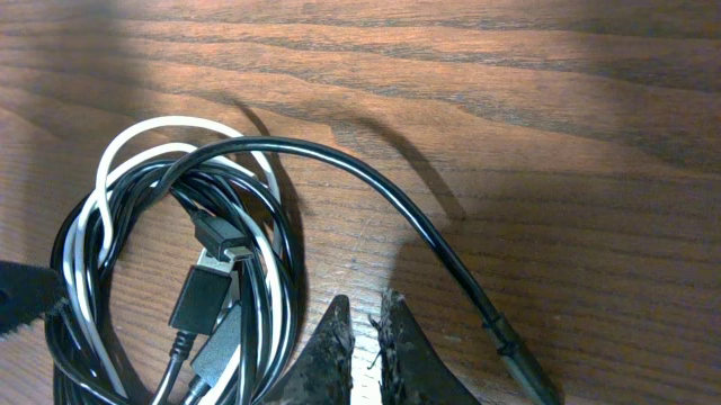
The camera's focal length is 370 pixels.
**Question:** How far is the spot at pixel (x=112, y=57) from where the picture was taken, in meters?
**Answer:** 0.186 m

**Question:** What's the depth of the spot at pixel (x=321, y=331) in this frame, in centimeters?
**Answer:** 7.4 cm

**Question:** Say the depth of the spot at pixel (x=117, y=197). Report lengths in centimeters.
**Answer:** 14.6 cm

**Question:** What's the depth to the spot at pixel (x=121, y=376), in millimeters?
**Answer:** 155 mm

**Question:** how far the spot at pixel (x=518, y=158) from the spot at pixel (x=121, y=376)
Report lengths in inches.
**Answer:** 7.1 in

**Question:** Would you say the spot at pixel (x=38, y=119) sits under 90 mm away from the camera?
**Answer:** no

